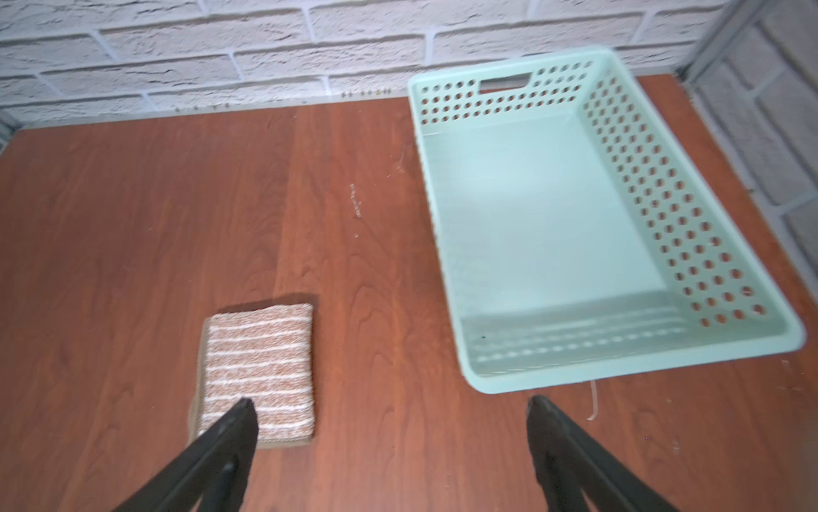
end effector approach distance the pale green perforated plastic basket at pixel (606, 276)	22.2 cm
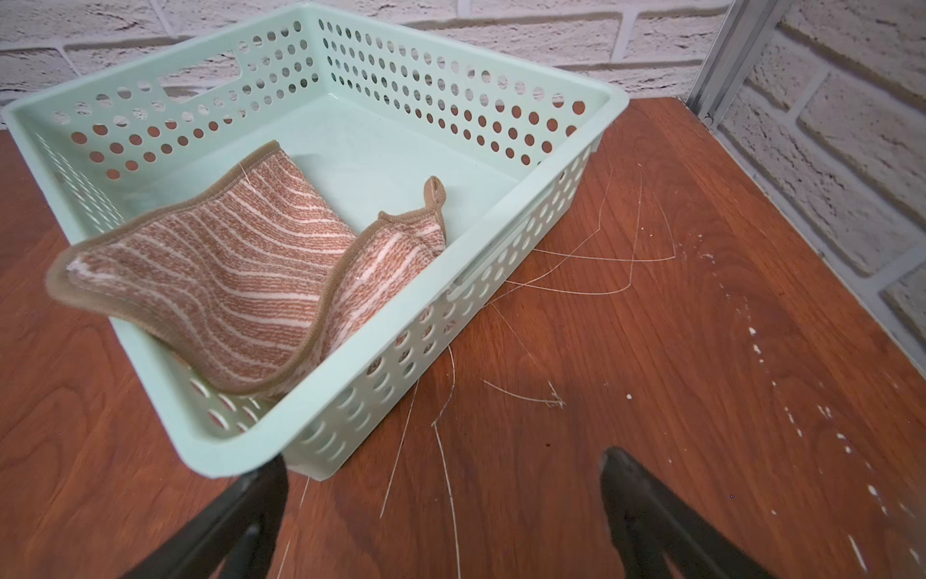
end effector approach distance the dishcloth	11.7 cm
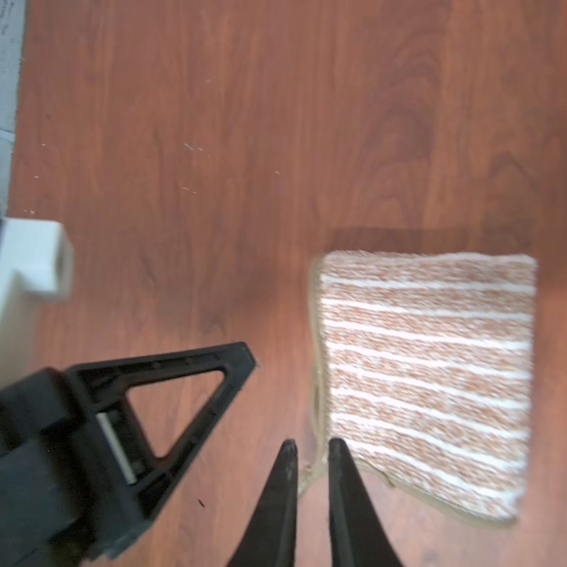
end effector approach distance the dishcloth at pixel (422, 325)	9.7 cm
